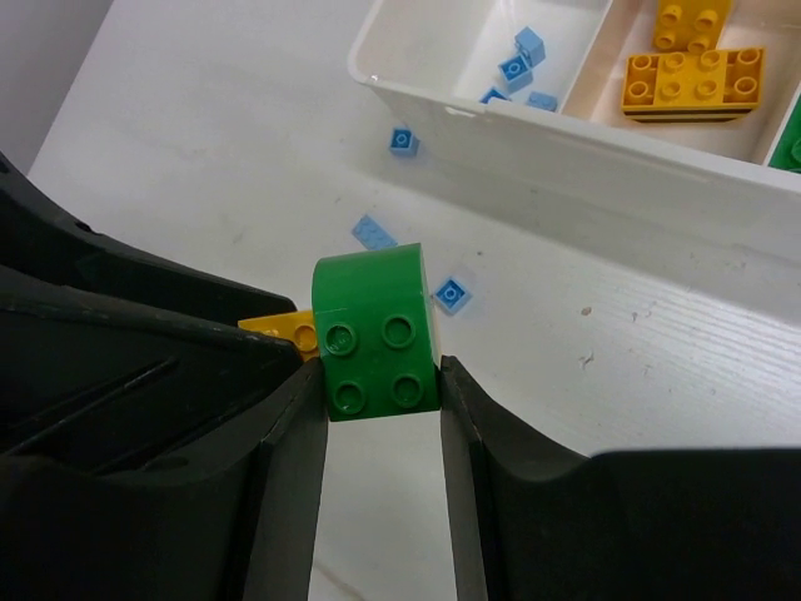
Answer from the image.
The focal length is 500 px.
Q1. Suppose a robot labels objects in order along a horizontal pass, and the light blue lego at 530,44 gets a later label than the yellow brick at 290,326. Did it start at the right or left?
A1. left

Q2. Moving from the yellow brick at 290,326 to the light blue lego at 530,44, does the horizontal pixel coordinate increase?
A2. yes

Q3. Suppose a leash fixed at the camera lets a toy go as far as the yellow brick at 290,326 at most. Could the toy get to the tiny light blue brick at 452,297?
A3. no

